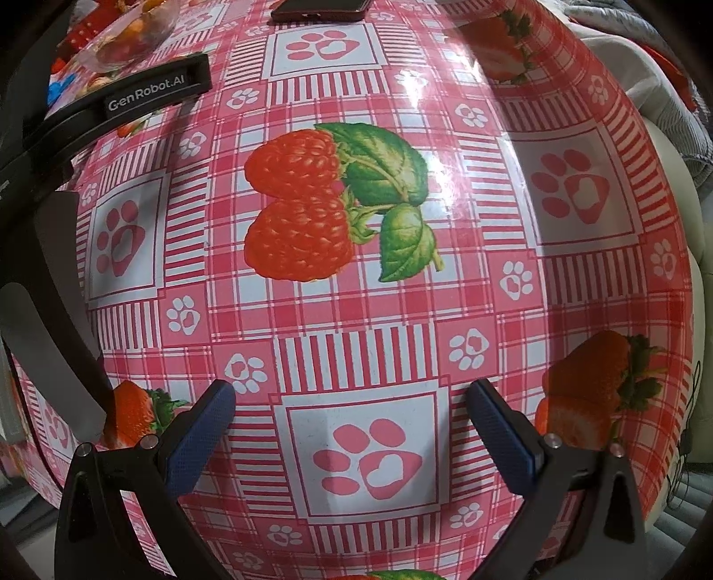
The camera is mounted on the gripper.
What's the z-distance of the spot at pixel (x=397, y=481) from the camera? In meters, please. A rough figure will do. approximately 0.11 meters
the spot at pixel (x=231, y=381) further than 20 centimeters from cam no
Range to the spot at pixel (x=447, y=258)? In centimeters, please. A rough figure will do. approximately 11 centimeters
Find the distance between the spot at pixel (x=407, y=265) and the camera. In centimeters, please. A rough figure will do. approximately 11 centimeters
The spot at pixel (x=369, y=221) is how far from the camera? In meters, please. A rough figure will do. approximately 0.12 meters
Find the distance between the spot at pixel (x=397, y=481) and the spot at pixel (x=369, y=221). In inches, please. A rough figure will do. approximately 5 inches
